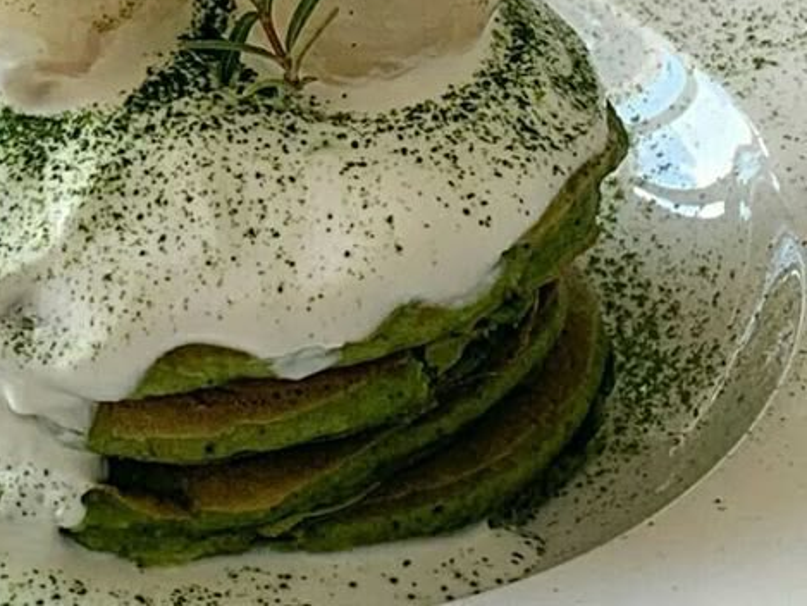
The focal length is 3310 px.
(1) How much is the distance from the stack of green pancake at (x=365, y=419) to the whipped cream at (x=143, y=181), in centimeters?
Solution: 3.9 cm.
